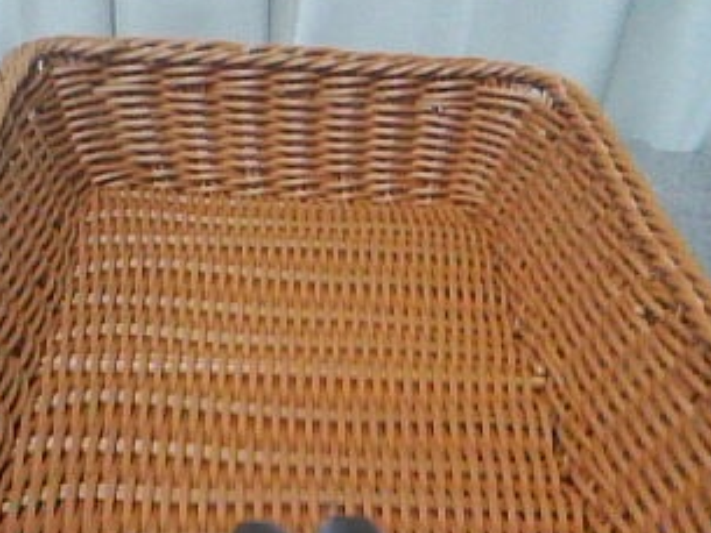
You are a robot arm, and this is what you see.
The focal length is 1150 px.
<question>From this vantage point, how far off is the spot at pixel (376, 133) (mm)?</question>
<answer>Roughly 500 mm from the viewpoint.</answer>
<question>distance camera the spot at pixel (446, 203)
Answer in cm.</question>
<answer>Roughly 50.7 cm from the viewpoint.</answer>
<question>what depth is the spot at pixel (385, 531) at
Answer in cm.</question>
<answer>Close to 31.8 cm.</answer>
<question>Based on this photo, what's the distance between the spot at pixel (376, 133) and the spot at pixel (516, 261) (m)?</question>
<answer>Around 0.092 m.</answer>
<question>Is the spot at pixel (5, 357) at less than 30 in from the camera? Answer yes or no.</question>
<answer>Yes.</answer>
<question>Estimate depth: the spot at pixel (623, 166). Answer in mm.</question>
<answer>424 mm, roughly.</answer>
